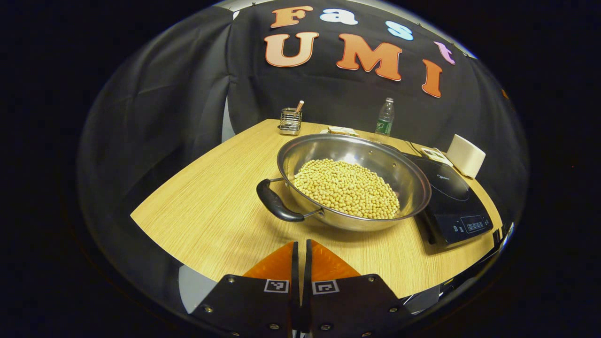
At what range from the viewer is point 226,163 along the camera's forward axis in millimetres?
335

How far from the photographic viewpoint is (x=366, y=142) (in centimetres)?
33.4

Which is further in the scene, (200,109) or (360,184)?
(200,109)

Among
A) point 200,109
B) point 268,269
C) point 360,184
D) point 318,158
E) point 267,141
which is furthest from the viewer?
point 200,109

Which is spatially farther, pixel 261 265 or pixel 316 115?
pixel 316 115

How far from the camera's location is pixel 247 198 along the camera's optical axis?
0.806 feet

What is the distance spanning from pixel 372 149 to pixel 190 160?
31.76 inches

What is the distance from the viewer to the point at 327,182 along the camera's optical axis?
279mm

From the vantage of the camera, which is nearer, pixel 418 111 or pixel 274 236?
pixel 274 236

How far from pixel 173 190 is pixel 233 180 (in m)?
0.141

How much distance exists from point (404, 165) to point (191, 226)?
16.42 inches

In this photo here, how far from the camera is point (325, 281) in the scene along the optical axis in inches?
2.86

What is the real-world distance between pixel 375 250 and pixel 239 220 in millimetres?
208

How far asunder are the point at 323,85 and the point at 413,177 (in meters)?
0.704

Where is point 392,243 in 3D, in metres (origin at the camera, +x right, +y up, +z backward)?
(0.141, -0.126, -0.175)

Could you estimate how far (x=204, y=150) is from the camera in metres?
0.690

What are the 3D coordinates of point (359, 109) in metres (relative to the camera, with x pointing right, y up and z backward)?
(0.320, 0.386, -0.718)

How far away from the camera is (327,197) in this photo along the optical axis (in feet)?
0.791

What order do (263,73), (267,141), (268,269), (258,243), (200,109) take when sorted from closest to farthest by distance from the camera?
1. (268,269)
2. (258,243)
3. (267,141)
4. (200,109)
5. (263,73)

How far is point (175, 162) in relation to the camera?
0.551m

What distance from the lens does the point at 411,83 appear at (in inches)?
19.92

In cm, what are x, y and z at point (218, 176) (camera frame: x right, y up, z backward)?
(-17.7, -1.2, -28.8)

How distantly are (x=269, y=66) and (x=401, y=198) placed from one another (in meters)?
0.928
